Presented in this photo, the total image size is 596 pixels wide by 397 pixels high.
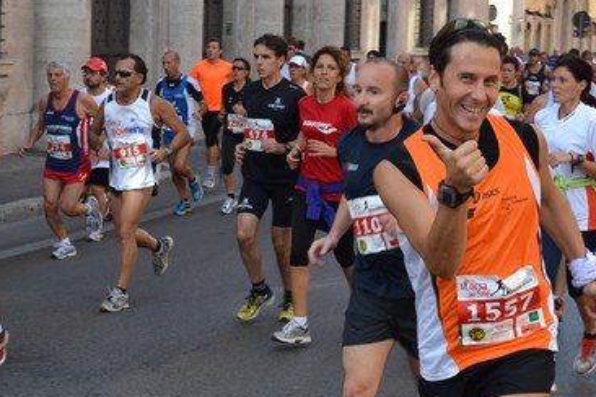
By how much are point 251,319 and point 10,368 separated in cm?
205

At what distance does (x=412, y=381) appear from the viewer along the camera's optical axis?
8242 mm

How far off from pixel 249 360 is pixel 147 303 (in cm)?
199

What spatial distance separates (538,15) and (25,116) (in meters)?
43.1

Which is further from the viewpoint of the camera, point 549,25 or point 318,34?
point 549,25

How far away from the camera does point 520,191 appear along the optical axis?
4220mm

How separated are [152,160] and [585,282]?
6.29 m

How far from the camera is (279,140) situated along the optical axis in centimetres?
973

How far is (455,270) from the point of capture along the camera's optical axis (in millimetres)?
3898

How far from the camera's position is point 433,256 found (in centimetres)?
386

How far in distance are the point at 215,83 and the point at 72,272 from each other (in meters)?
8.50

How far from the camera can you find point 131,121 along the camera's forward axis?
34.9ft

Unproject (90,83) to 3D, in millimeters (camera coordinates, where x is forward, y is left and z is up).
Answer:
(13103, 1769, 978)

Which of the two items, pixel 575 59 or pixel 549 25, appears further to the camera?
pixel 549 25

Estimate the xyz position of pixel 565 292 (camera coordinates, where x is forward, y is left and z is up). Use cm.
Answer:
(1131, -200, -70)

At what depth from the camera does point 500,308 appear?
4.17 metres

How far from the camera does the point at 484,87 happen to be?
4.06 meters

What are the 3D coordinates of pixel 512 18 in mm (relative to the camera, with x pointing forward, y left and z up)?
(54801, -7707, 6478)

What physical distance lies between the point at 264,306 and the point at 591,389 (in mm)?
3019

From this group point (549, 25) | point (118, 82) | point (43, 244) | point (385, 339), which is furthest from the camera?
point (549, 25)

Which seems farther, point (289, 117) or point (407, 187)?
point (289, 117)

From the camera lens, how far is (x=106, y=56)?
24207 millimetres

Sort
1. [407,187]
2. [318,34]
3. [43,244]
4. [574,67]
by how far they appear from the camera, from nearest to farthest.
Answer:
[407,187] → [574,67] → [43,244] → [318,34]
